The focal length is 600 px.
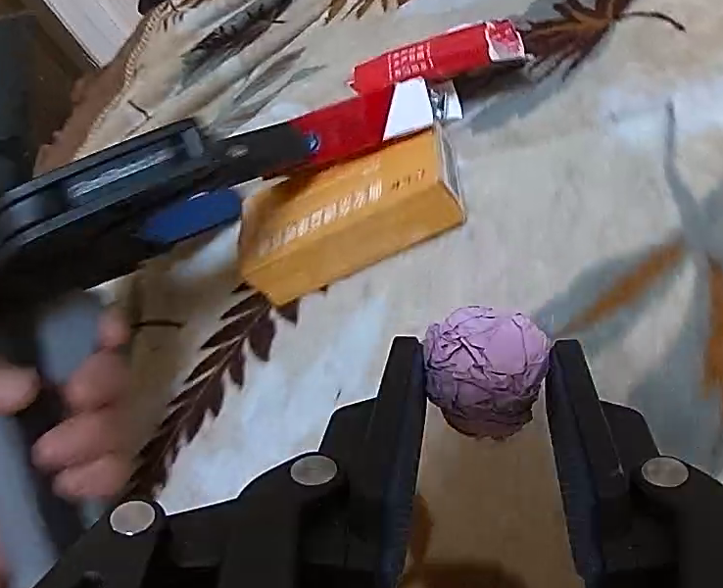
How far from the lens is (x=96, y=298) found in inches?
8.48

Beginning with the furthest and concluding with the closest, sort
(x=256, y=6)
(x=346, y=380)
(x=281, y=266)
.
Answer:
1. (x=256, y=6)
2. (x=281, y=266)
3. (x=346, y=380)

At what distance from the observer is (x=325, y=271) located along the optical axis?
260 mm

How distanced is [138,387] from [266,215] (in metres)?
0.114

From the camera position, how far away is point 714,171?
7.06 inches

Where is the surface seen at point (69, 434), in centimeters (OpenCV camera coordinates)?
(-10.8, 5.3, 19.7)

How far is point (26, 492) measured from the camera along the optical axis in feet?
0.596

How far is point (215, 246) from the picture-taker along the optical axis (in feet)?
1.043

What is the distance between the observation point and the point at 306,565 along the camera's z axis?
0.073 meters

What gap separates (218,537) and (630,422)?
6.5 centimetres

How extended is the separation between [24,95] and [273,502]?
7.37 inches

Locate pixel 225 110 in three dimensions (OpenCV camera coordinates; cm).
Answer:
(-10.9, -13.7, 44.4)

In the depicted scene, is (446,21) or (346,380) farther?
(446,21)

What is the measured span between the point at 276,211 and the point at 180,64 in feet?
1.167

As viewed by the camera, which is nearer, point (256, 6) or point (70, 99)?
point (256, 6)

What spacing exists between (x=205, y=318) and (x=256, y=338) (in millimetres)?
41

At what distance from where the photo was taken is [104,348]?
21.1 cm

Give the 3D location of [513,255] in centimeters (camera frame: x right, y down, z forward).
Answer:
(5.6, -1.4, 21.6)

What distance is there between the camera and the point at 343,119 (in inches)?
9.99

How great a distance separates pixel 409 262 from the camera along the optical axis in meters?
0.245

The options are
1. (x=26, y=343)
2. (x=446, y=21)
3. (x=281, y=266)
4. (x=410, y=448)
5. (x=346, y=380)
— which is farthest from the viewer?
(x=446, y=21)

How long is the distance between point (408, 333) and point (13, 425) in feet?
0.500

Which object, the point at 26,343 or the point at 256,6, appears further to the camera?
the point at 256,6
